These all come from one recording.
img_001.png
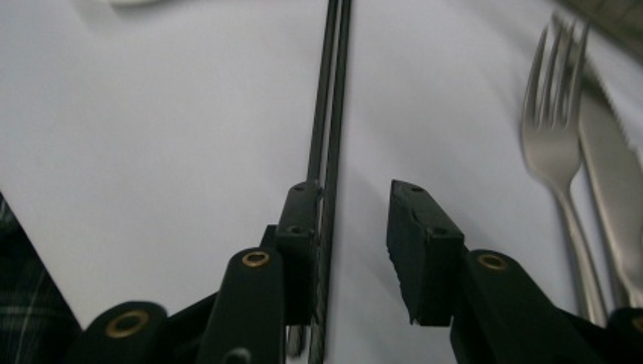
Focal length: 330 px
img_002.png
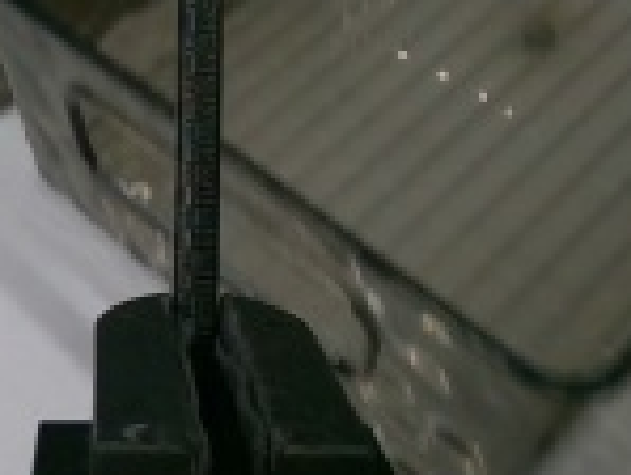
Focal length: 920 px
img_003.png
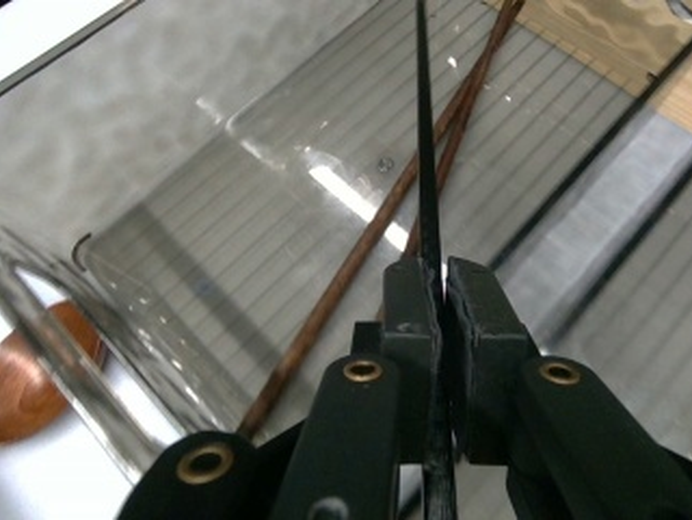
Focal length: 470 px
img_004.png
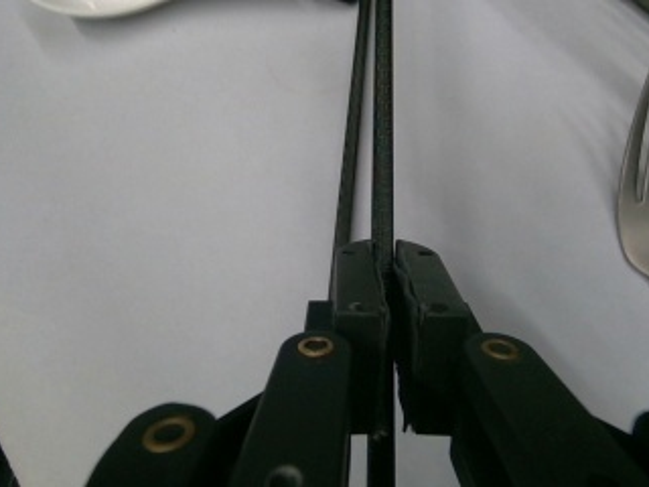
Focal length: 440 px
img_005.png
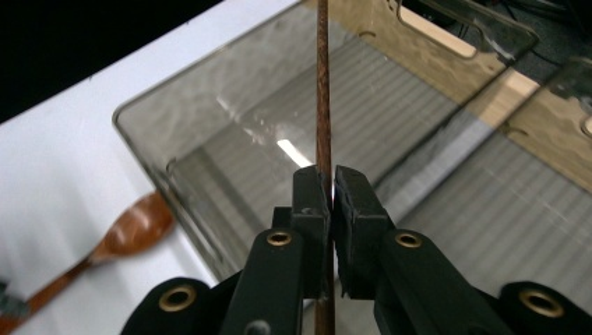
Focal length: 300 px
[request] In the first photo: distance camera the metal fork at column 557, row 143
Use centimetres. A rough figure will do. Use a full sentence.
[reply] The distance between the lens and the metal fork at column 557, row 143 is 14 cm.
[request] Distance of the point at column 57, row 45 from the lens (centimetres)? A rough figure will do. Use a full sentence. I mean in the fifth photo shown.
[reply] The range from the camera to the point at column 57, row 45 is 36 cm.
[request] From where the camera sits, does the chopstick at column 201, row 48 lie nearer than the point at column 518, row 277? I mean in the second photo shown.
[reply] yep
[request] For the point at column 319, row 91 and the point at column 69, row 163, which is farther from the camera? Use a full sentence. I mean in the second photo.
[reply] In terms of distance to the camera, between the point at column 319, row 91 and the point at column 69, row 163 the larger belongs to the point at column 319, row 91.
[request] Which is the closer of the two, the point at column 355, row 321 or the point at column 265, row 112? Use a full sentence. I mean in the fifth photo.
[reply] The point at column 355, row 321 and the point at column 265, row 112 differ in depth, and the closer of them is the point at column 355, row 321.
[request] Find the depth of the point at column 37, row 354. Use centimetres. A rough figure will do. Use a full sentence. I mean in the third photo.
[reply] As far as I can tell, the point at column 37, row 354 is 13 cm from the camera.
